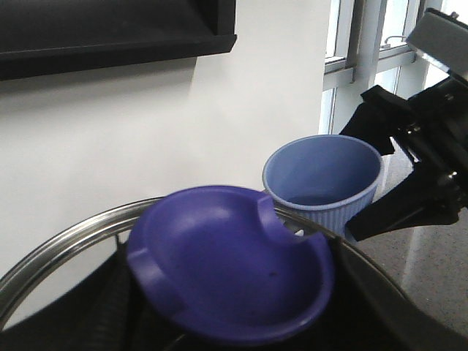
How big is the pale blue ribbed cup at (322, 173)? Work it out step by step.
True span ~ 8.2 cm
Edges: (276, 151), (372, 198)
Span in the image = sqrt((372 - 276)**2 + (198 - 151)**2) = 107 px
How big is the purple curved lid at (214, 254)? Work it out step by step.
True span ~ 5.4 cm
Edges: (151, 207), (309, 324)
Span in the image = sqrt((309 - 151)**2 + (324 - 207)**2) = 197 px
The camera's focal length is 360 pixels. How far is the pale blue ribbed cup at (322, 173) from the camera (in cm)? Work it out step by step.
Distance = focal length * true span / span in the image = 360 * 8.2 / 107 = 27.6 cm
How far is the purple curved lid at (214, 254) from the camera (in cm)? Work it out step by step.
Distance = focal length * true span / span in the image = 360 * 5.4 / 197 = 9.9 cm
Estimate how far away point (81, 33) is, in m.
0.33
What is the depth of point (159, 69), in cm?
47.5
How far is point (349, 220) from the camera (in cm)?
25.7
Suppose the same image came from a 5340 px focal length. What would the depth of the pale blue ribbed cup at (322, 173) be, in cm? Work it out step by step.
Distance = focal length * true span / span in the image = 5340 * 8.2 / 107 = 409.2 cm
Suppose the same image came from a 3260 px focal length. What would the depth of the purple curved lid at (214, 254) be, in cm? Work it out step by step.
Distance = focal length * true span / span in the image = 3260 * 5.4 / 197 = 89.4 cm
